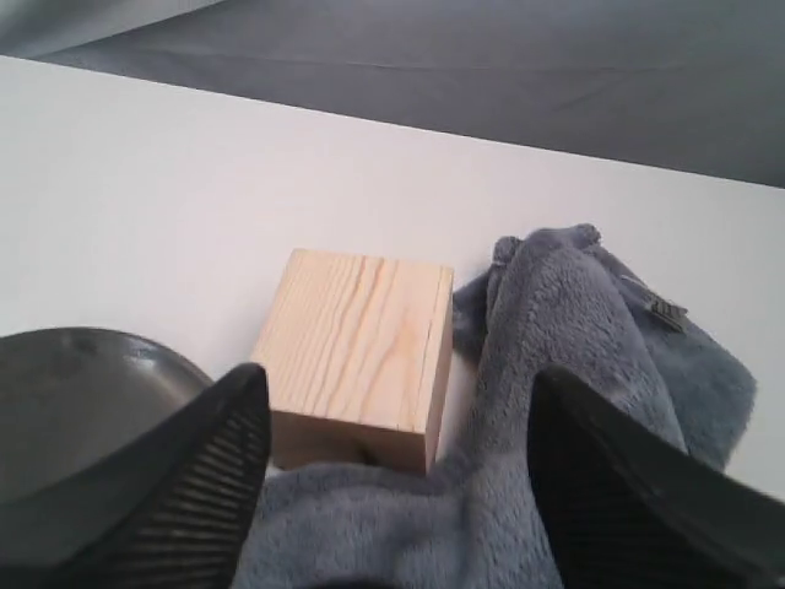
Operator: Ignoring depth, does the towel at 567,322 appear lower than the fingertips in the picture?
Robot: No.
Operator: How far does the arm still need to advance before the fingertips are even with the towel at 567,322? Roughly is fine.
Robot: 15 centimetres.
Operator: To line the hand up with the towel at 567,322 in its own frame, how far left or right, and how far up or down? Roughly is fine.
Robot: Right: 8 centimetres; down: 5 centimetres.
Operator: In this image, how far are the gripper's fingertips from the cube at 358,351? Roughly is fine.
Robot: 13 centimetres.
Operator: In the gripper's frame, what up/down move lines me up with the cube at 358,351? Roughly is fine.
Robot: Down: 4 centimetres.
